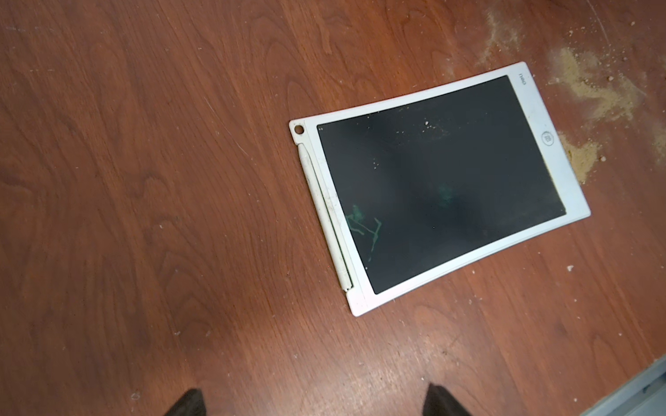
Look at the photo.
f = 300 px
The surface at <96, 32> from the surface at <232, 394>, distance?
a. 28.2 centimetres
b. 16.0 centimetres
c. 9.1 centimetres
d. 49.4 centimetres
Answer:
a
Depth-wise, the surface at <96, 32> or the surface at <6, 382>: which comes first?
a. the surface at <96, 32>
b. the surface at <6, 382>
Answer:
b
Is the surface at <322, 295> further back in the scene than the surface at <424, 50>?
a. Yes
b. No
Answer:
b
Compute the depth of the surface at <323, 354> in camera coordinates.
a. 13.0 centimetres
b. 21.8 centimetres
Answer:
b
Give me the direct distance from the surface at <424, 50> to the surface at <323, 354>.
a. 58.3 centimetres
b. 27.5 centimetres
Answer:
b
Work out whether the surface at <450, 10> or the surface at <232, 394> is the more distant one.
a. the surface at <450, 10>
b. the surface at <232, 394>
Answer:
a
